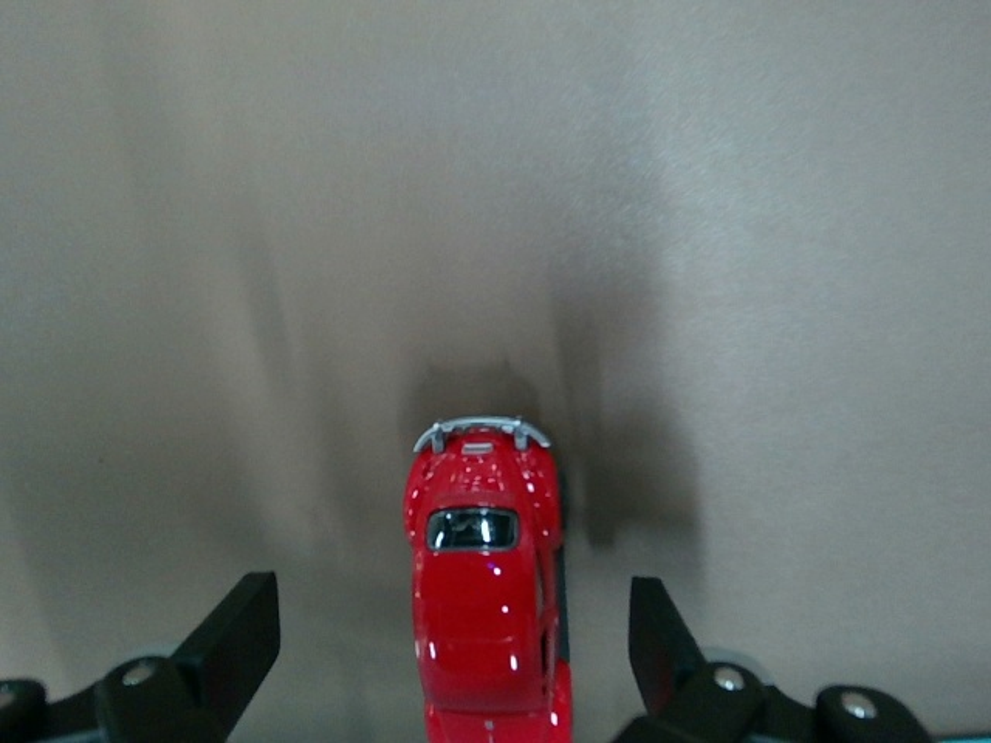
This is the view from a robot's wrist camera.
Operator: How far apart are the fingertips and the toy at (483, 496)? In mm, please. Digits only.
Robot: 31
